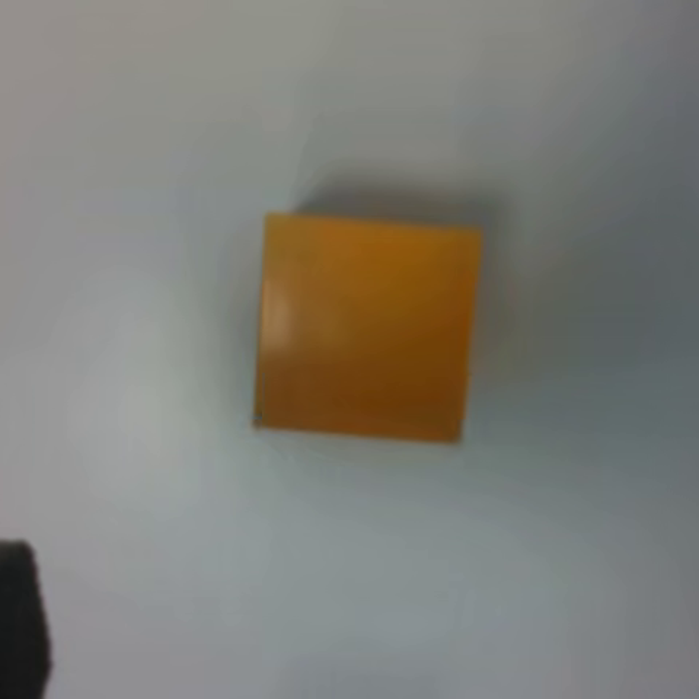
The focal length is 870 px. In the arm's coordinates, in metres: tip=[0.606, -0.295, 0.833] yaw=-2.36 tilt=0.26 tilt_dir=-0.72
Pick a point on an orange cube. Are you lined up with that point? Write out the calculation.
Orange cube: at (367, 325)
Where the gripper would land: (379, 459)
Offset right in the picture ≈ -0.002 m
Offset up in the picture ≈ 0.032 m
Picture right, in the arm's axes = (cos(yaw), sin(yaw)) = (cos(-2.36), sin(-2.36)) = (-0.710, -0.704)
Picture up, in the arm's axes = (-sin(yaw), cos(yaw)) = (0.704, -0.710)
Move = offset right × picture right + offset up × picture up = -0.002 × (-0.710, -0.704) + 0.032 × (0.704, -0.710) = (0.024, -0.021) m
Target = tip + move = (0.606, -0.295) + (0.024, -0.021) = (0.630, -0.316) m
Length of the move = √(0.024² + (-0.021)²) = 0.032 m
Lined up (within 0.02 m)? 0.032 ≥ 0.02, so no
